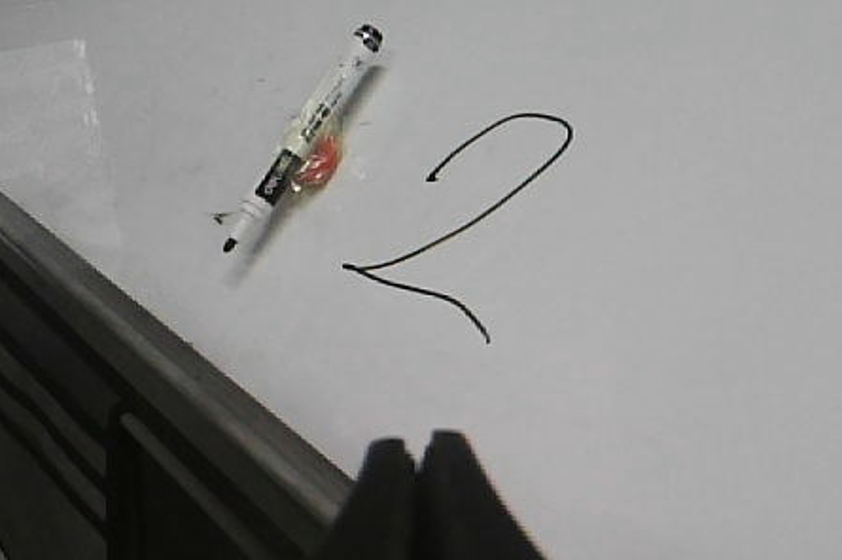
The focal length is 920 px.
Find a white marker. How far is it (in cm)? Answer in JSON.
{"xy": [299, 139], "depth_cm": 46.3}
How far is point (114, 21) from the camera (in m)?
0.685
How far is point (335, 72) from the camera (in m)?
0.475
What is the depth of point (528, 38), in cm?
45.0
